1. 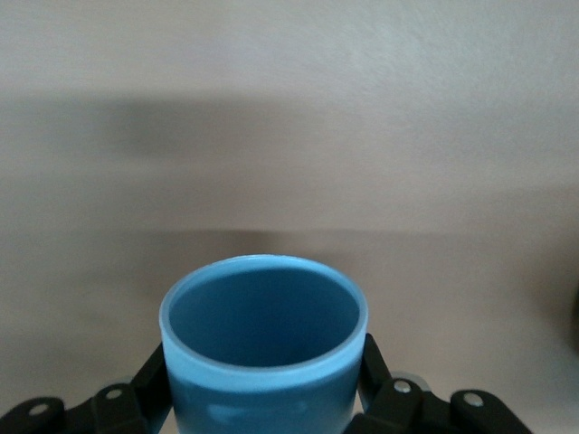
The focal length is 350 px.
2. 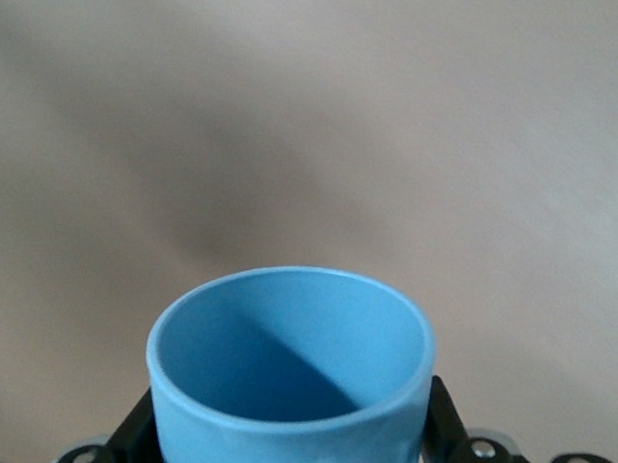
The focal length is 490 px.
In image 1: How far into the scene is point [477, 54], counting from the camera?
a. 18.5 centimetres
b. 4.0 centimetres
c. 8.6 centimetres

a. 18.5 centimetres

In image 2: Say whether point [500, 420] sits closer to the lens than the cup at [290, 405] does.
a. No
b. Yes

a. No

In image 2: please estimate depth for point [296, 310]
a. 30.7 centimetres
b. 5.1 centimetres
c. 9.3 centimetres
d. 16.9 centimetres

d. 16.9 centimetres

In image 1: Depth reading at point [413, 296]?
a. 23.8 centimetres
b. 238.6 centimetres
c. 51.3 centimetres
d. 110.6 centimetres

a. 23.8 centimetres

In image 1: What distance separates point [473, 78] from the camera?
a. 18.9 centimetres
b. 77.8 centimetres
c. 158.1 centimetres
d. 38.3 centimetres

a. 18.9 centimetres

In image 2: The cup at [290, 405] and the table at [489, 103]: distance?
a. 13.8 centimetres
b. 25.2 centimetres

b. 25.2 centimetres

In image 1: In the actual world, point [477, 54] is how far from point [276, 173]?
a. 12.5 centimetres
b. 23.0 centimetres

a. 12.5 centimetres

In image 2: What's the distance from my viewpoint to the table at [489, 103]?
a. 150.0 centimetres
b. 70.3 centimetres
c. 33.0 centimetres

c. 33.0 centimetres

